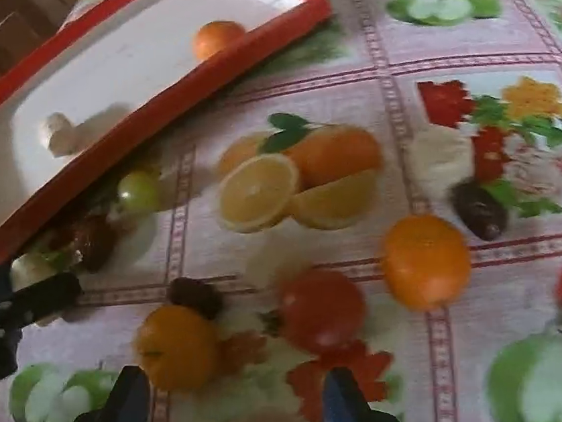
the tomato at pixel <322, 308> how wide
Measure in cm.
I'd put it at 3.2 cm.
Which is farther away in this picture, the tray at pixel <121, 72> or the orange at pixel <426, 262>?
The tray is further away.
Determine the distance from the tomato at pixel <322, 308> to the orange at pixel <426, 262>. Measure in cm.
I get 4.1 cm.
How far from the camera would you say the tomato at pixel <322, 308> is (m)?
0.143 m, roughly.
